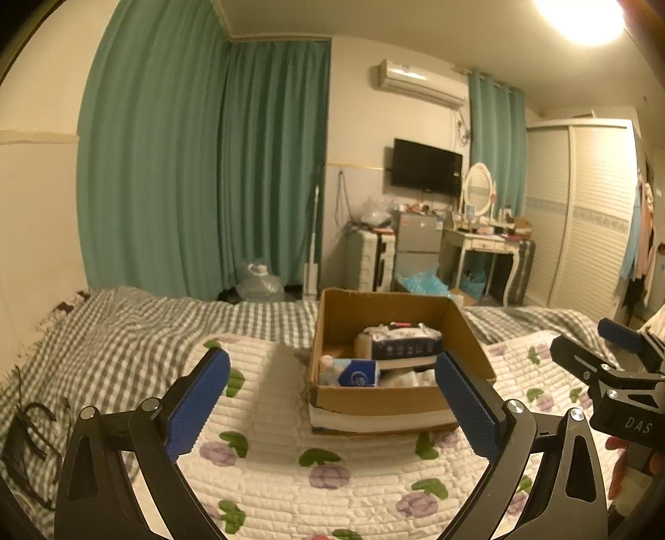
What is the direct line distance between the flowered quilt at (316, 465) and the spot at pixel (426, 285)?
1554 millimetres
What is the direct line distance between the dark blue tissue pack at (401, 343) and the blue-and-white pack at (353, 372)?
83 millimetres
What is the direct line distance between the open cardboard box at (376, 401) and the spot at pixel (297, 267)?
2101 millimetres
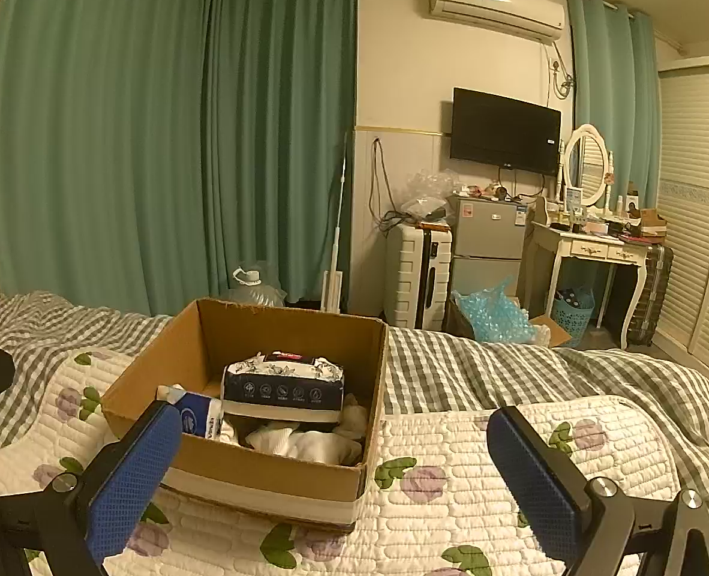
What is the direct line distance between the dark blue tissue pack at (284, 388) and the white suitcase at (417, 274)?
1567 millimetres
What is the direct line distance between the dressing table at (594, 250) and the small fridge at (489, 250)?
667 millimetres
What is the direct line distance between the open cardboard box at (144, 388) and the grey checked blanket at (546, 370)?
530 millimetres
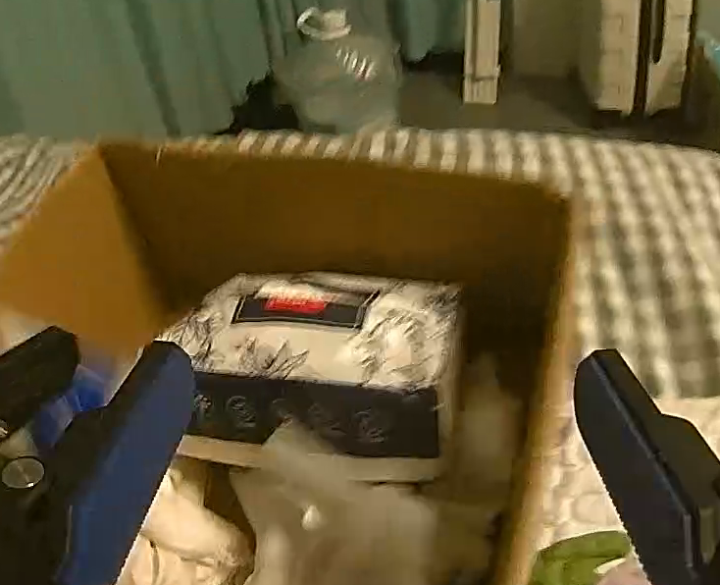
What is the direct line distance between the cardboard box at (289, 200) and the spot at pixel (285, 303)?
54 millimetres
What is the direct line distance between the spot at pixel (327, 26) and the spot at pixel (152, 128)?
536 millimetres
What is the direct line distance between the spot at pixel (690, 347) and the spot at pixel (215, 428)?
221 millimetres
